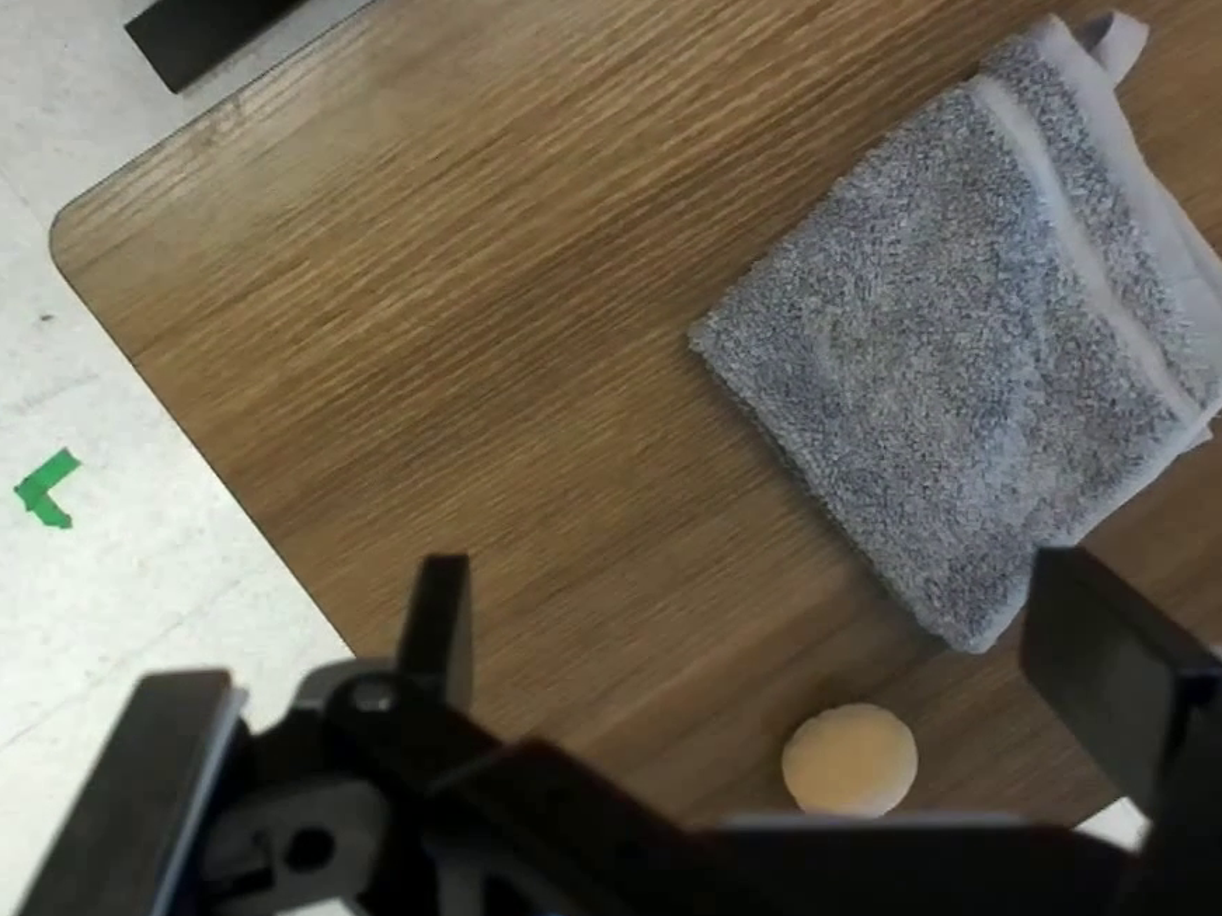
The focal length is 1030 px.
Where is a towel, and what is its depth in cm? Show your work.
Pixel: (960, 351)
Edges: (821, 503), (1158, 180)
Size in the image = √((1158 - 821)² + (503 - 180)²) = 467 px
Real size ≈ 17.1 cm
Depth = focal length · real size / size in the image = 1030 · 17.1 / 467 = 37.7 cm
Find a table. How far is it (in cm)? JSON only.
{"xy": [414, 335], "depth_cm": 38.0}
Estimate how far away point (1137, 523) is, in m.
0.430
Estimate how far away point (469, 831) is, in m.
0.092
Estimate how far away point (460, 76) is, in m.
0.361
